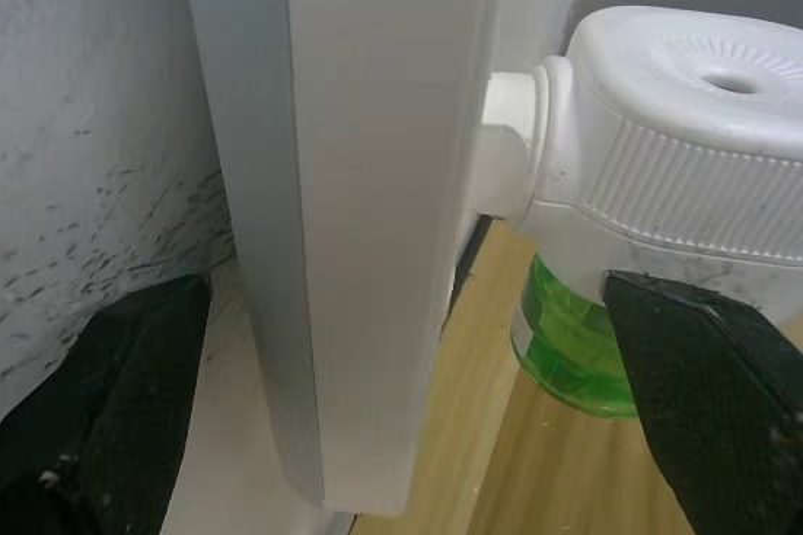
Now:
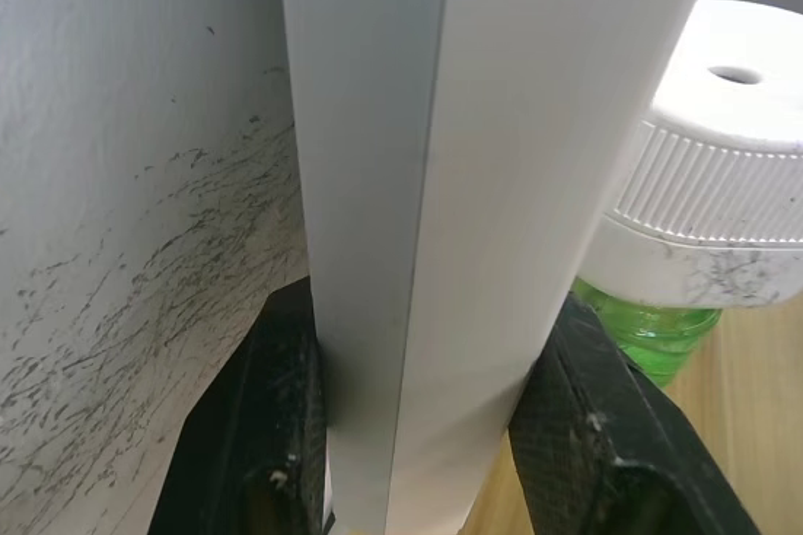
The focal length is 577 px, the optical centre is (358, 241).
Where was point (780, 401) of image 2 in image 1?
out of view
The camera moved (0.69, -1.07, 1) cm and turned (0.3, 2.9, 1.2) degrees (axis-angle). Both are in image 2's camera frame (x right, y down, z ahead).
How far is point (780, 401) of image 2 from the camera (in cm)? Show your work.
Match in image 1: out of view, so can't triangulate
Depth ≈ 35.7 cm
